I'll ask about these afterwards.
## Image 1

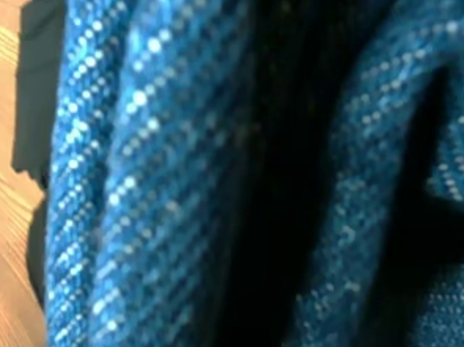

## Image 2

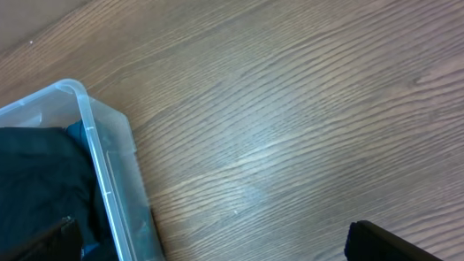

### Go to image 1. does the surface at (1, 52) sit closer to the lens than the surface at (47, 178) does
No

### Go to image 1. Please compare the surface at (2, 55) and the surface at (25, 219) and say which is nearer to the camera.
The surface at (25, 219)

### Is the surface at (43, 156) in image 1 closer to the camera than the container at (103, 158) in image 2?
No

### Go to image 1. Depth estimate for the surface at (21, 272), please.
Roughly 0.553 m

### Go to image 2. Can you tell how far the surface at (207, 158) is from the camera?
Roughly 0.442 m

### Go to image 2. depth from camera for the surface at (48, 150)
Roughly 0.362 m

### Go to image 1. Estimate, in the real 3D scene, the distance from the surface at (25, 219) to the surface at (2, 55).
Roughly 0.242 m

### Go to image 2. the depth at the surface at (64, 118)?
Roughly 0.406 m

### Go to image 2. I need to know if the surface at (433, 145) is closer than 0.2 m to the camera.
No

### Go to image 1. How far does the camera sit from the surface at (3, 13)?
Roughly 0.674 m

